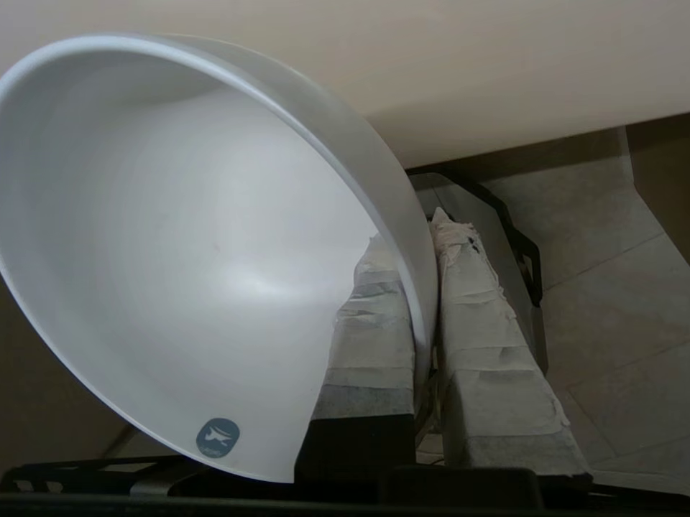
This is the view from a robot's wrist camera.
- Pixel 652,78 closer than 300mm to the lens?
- yes
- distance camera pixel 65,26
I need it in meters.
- roughly 0.244m
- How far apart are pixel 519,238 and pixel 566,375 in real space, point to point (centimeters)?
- roughly 63.6cm
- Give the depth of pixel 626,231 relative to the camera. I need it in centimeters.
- roughly 108.0cm
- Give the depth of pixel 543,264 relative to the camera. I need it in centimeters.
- roughly 118.0cm
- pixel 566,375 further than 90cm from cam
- yes
